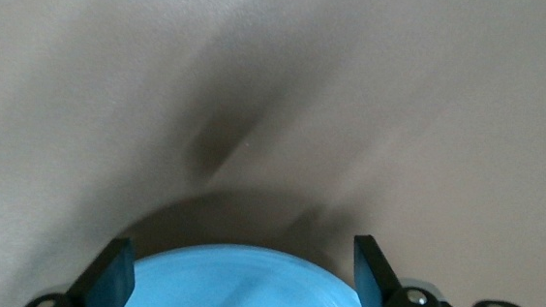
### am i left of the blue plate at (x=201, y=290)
No

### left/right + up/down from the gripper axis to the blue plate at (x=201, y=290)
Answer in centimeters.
Left 2.3 centimeters, down 3.7 centimeters

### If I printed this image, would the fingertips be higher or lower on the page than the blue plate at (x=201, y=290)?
Higher

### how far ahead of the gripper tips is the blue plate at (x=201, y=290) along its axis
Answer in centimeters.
2.2 centimeters

